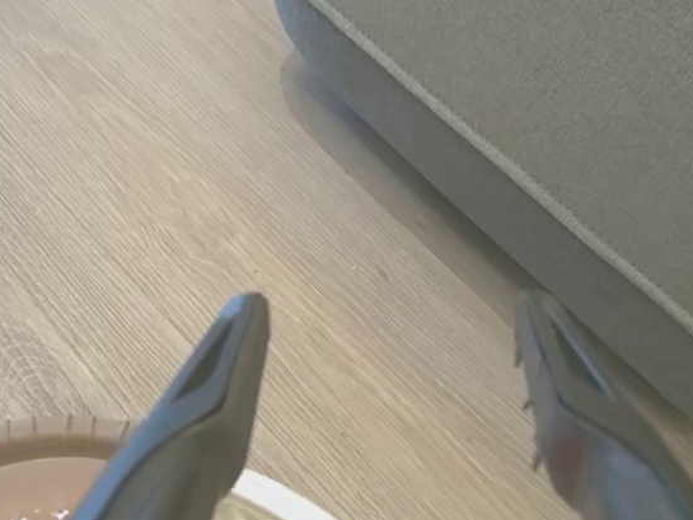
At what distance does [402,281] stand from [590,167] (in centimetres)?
16.7

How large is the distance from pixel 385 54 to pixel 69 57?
0.835ft

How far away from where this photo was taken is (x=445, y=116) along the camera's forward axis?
0.41 metres

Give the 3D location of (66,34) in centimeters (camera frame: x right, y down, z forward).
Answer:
(-22.4, -18.2, 51.0)

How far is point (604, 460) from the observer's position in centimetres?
7.5

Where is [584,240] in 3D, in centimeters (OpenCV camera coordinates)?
(15.1, -1.2, 38.2)

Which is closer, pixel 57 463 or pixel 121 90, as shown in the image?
pixel 57 463

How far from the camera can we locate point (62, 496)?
0.682ft

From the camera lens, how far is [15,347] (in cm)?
35.6

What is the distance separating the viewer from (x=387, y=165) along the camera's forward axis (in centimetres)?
53.6

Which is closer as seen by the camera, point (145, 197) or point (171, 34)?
point (145, 197)

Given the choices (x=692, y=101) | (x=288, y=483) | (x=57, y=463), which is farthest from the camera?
(x=288, y=483)

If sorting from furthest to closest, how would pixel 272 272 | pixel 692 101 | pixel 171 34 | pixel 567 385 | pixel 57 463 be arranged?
pixel 171 34 > pixel 272 272 > pixel 692 101 > pixel 57 463 > pixel 567 385

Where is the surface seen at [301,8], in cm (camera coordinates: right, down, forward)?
(-3.4, -18.9, 45.9)

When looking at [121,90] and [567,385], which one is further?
[121,90]

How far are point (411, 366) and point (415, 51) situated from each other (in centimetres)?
21.3

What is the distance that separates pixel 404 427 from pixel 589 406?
1.079ft

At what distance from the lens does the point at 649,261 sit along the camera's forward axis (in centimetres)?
35.8

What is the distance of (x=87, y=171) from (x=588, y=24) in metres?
0.34

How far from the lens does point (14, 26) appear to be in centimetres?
49.8

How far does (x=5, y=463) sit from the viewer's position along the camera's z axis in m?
0.19

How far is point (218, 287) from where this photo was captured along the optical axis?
41.5 centimetres

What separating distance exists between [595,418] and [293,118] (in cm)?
48.6
